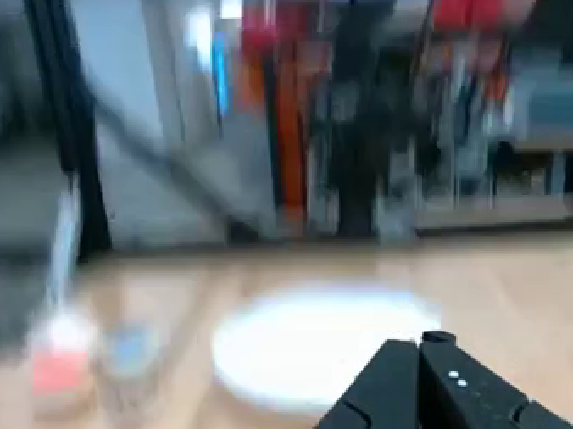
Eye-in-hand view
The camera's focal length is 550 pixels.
**Question:** does the white plate located at 297,343 fall within 95 centimeters of gripper tips
[A] No
[B] Yes
**Answer:** [B] Yes

